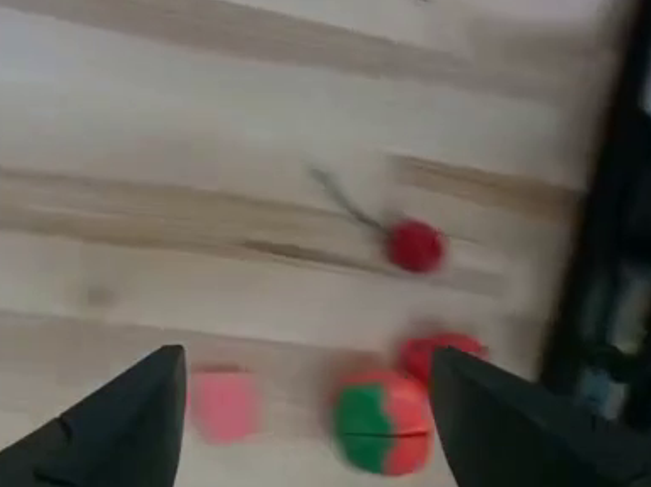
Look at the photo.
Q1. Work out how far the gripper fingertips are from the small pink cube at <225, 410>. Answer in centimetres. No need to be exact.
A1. 14 cm

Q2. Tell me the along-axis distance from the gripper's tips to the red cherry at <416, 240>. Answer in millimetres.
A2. 129 mm

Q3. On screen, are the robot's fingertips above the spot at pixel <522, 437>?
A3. yes

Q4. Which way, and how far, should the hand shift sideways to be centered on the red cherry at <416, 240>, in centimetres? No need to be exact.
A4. right: 5 cm

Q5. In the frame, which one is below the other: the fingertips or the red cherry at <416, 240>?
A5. the fingertips

